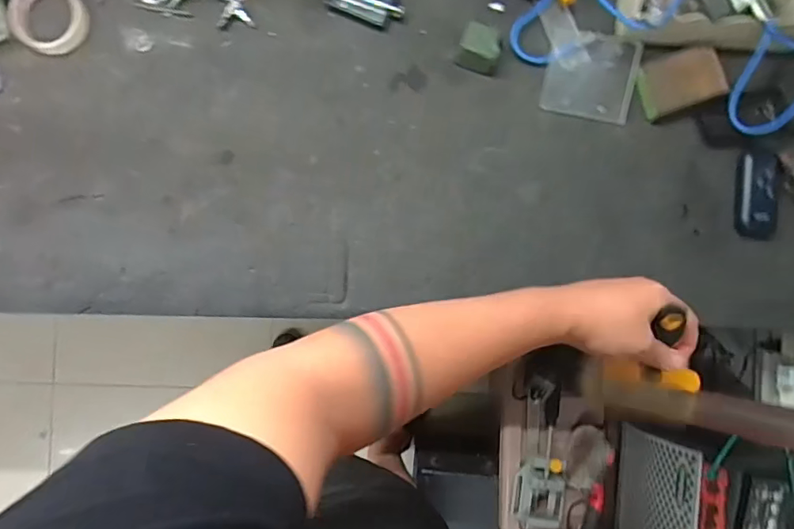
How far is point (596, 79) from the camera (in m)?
0.639
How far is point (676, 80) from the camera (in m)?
0.628
